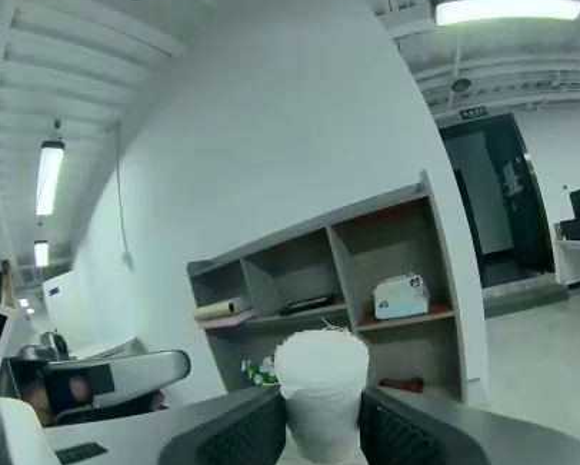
<question>Camera-to-spot at pixel (430, 105) range? Report lengths in cm. Tell me briefly.</question>
<answer>The spot at pixel (430, 105) sits about 249.9 cm away.</answer>
<question>How far does the spot at pixel (455, 226) lie from the point of view of this shot? Report lengths in cm. Tell me briefly.</question>
<answer>It's roughly 47.9 cm from the lens.</answer>
<question>How far is the spot at pixel (220, 165) from where the picture was taken? Report lengths in cm. Tell me briefly.</question>
<answer>Somewhere near 93.1 cm.</answer>
<question>What's the camera-distance offset of the spot at pixel (507, 253) beyond the spot at pixel (235, 166)? Report lengths in cm. Tell me briefly.</question>
<answer>Estimated 154.3 cm.</answer>
<question>Going by depth from the camera, is the spot at pixel (343, 110) the nearer one relative to the spot at pixel (150, 296)? (Y/N)</question>
<answer>Y.</answer>
<question>Tell me the distance between the spot at pixel (343, 110) and the spot at pixel (220, 165). Report lengths in cm. Tell me briefly.</question>
<answer>Roughly 54.1 cm in a straight line.</answer>
<question>Not the pixel distance, the real one: how far is the spot at pixel (430, 105) from the spot at pixel (235, 166)? Report lengths in cm. Tell me briefly.</question>
<answer>308.0 cm</answer>
